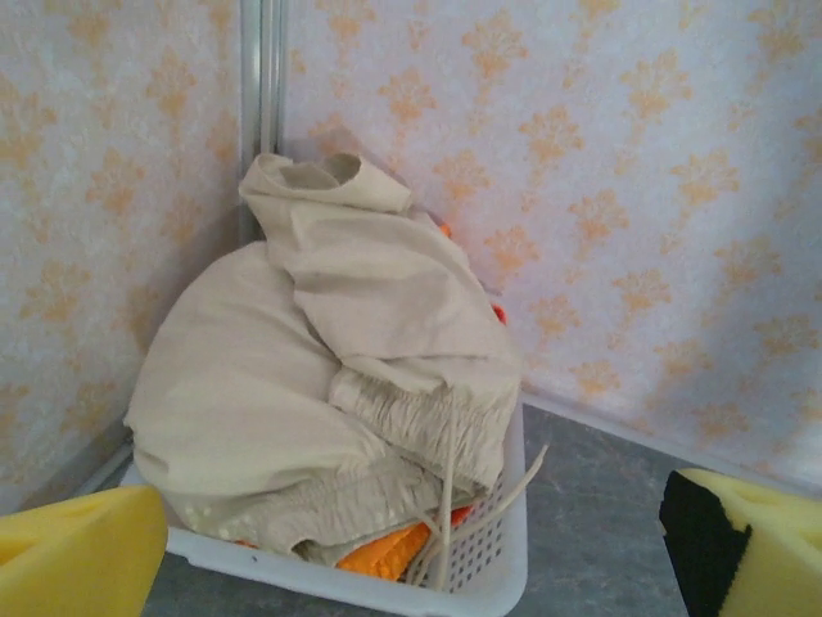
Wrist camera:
In the photo, does the beige shorts near <310, 387> lie right or left of the basket near <501, 566>?
A. right
B. left
Answer:
B
Avoiding the basket near <501, 566>: gripper up or down in frame?
A. down
B. up
Answer:
B
Up or down: where is the basket near <501, 566> in the image relative to the beige shorts near <310, 387>?
A. up
B. down
Answer:
B
